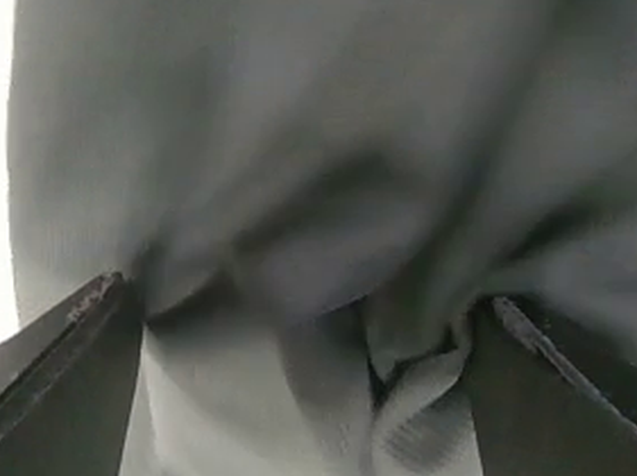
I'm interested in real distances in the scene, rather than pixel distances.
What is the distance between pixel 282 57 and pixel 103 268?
0.05 metres

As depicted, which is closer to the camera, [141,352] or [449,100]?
[449,100]

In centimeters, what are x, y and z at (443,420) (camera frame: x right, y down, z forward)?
(2.0, 3.0, 14.8)

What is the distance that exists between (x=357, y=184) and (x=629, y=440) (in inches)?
2.37

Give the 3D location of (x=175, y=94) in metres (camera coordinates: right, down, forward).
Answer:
(-0.021, -0.021, 0.129)

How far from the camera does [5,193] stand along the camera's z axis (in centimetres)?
16.5

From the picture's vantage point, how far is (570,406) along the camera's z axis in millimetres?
92

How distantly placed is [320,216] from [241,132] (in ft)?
0.06

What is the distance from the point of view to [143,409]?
0.536 ft

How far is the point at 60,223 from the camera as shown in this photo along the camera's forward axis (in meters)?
0.15

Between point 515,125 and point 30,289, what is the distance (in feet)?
0.30

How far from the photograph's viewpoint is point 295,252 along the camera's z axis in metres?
0.14

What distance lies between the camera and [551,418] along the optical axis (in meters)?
0.10

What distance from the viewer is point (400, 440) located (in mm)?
150

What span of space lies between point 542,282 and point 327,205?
3.3 cm

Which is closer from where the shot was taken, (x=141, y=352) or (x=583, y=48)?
(x=583, y=48)

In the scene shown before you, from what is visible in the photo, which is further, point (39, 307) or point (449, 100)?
point (39, 307)

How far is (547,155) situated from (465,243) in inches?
0.70

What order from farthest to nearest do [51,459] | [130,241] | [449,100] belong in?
[130,241], [449,100], [51,459]

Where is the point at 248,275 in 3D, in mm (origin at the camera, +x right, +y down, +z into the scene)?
(-11, 6, 141)

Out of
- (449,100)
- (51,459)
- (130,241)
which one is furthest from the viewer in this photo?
(130,241)

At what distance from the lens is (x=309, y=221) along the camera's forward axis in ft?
0.44

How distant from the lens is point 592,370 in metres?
0.10
